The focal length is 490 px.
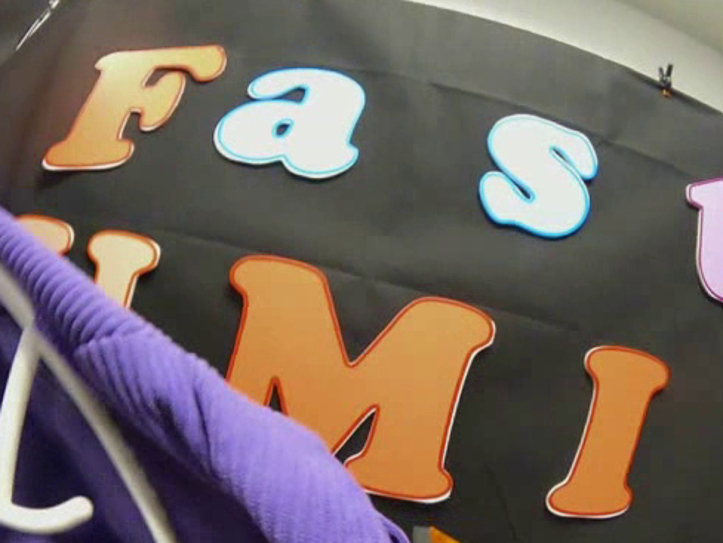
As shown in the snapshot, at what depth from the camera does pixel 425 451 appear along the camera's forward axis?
1.880 ft

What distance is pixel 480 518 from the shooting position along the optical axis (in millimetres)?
548

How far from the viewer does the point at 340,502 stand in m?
0.09

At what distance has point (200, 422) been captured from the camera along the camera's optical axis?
0.342ft

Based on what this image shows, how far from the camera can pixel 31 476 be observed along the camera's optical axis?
14.3 cm

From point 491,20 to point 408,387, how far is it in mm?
855

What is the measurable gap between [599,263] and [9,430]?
2.378ft

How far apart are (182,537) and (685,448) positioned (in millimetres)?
755

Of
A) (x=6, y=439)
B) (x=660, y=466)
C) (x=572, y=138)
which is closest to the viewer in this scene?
(x=6, y=439)

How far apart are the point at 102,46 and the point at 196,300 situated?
2.290ft

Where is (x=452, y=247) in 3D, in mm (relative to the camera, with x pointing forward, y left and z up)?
(658, -127, 40)

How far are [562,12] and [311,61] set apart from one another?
24.03 inches

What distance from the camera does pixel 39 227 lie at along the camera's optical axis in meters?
0.66

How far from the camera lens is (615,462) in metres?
0.57

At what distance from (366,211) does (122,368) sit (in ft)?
1.93

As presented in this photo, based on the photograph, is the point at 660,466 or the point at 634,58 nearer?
the point at 660,466

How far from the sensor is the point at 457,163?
704mm

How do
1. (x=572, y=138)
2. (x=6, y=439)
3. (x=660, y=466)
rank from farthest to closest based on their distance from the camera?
1. (x=572, y=138)
2. (x=660, y=466)
3. (x=6, y=439)

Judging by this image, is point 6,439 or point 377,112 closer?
point 6,439

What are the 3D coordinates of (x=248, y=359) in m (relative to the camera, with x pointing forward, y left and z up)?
(0.602, 0.151, -0.129)

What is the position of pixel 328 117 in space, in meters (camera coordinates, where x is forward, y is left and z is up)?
(0.733, 0.056, 0.284)

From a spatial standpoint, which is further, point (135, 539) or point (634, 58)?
point (634, 58)

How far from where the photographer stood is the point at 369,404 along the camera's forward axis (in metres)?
0.59
